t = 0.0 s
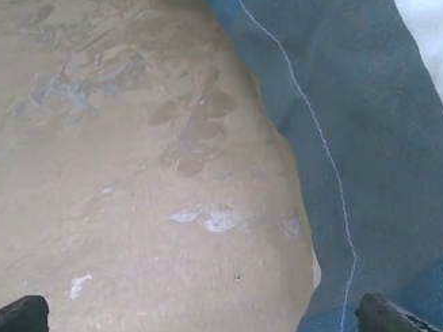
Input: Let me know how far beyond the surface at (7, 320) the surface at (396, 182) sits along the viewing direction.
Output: ~2.7 cm
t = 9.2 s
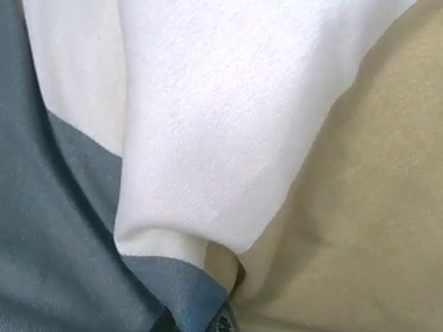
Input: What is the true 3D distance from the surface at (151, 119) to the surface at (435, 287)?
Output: ~8.8 cm
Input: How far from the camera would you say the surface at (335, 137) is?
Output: ~14.6 cm
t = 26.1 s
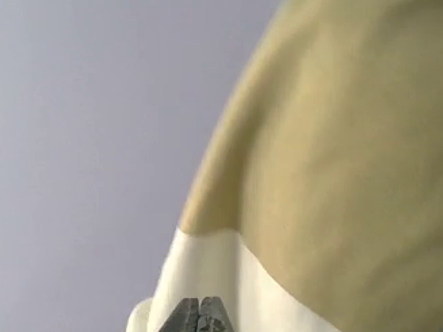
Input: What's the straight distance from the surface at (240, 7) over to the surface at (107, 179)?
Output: ~26.3 cm
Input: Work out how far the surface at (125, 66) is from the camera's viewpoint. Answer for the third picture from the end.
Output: ~31.6 cm
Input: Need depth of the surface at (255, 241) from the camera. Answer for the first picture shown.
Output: ~24.8 cm
